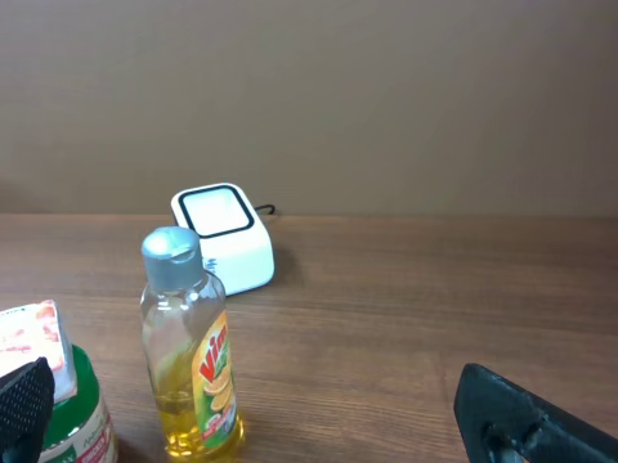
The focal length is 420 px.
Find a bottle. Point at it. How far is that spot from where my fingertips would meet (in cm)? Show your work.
Where the fingertips would meet: at (253, 383), depth: about 9.5 cm
Bottle: at (186, 336), depth: about 22.8 cm
Forward = object depth - fingertip depth = 22.8 - 9.5 = 13.3 cm
Right of the fingertips: about -3.7 cm
Down from the fingertips: about 2.3 cm
Distance = sqrt(forward^2 + right^2 + down^2) = sqrt(13.3^2 + (-3.7)^2 + 2.3^2) = 14.0 cm
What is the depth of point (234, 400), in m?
0.272
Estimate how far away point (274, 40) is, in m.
0.528
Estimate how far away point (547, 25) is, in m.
0.466
